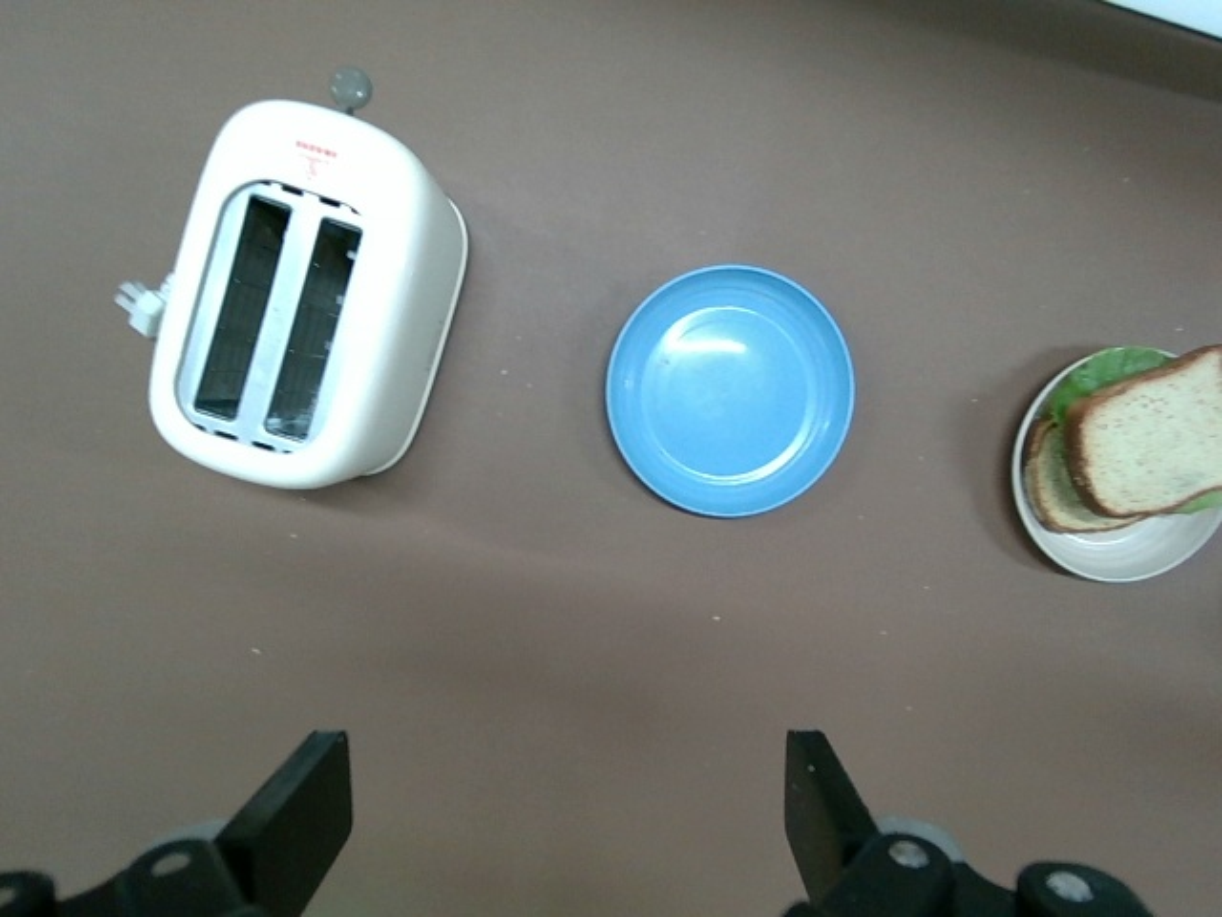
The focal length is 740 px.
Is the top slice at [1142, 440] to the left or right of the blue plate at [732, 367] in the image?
Right.
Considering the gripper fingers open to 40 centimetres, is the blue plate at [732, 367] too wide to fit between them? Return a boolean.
False
